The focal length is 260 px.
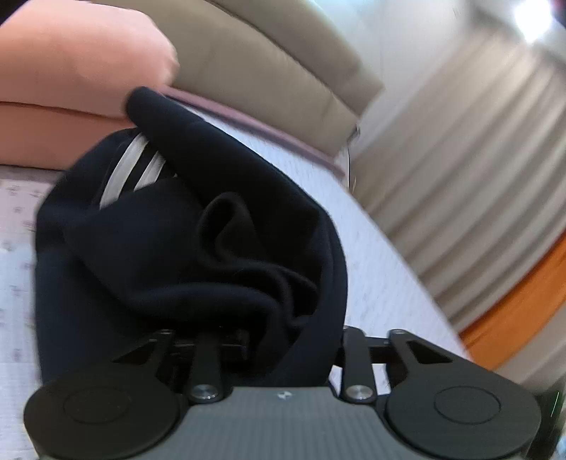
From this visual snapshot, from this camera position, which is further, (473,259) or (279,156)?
(473,259)

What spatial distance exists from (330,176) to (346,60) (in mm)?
615

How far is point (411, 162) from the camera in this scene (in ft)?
5.003

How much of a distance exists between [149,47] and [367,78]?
4.105ft

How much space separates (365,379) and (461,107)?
192.8 centimetres

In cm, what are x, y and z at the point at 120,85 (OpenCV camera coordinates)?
(-17.8, -18.1, 20.3)

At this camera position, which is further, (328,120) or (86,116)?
(328,120)

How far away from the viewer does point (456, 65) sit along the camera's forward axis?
1.199 metres

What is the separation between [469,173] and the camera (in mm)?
1284

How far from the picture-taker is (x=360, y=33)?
98.6 cm

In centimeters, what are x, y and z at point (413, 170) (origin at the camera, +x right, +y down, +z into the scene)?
(85.6, -53.1, 152.1)

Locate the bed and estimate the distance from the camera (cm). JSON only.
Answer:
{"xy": [375, 255], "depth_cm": 86.6}

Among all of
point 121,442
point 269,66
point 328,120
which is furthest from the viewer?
point 328,120

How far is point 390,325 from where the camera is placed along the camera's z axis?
57.9 cm

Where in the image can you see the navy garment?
[198, 248]

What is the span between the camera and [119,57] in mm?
186

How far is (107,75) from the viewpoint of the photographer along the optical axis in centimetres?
18.6

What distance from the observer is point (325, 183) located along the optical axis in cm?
112.3

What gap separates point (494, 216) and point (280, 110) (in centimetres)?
136.4
